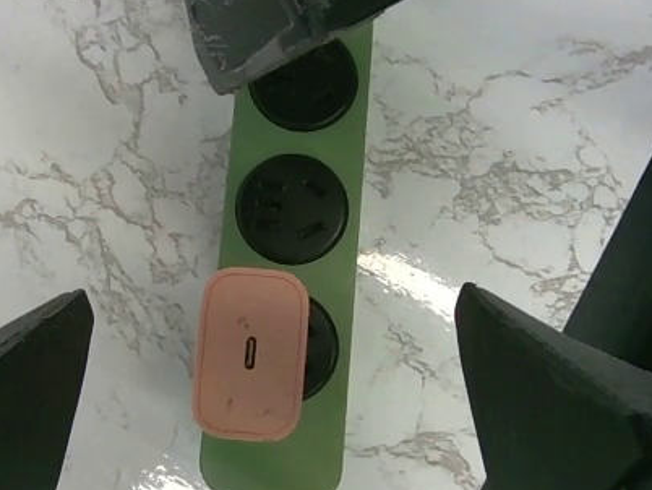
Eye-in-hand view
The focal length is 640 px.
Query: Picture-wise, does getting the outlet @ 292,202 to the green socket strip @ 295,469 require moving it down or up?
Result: Down
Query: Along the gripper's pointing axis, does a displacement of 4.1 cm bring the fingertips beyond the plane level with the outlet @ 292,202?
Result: No
